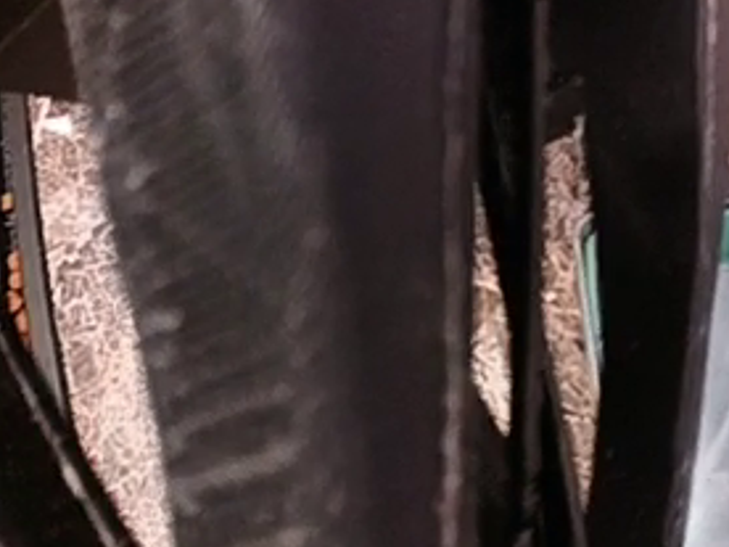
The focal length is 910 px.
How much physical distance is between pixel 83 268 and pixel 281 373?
0.907 feet

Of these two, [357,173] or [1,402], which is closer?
[357,173]

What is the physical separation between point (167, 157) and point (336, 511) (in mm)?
16

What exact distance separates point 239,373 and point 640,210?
0.182ft

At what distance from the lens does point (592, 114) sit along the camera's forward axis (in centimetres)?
8.6

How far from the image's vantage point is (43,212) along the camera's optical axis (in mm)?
311

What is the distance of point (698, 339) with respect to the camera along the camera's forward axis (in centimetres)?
8.0

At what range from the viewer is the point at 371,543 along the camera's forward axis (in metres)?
0.04

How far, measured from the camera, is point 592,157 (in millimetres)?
86

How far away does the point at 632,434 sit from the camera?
8.2 cm

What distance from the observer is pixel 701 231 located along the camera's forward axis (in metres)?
0.08

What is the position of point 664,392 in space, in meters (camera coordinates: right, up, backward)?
(0.028, -0.011, -0.080)

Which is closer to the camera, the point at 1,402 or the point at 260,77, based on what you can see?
the point at 260,77

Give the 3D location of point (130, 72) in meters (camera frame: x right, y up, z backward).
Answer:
(-0.010, 0.008, -0.036)

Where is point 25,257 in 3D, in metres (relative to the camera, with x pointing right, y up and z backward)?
(-0.119, 0.006, -0.304)

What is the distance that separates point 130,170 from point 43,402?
0.03 metres

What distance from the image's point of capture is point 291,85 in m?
0.03

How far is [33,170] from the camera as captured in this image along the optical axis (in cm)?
32.0
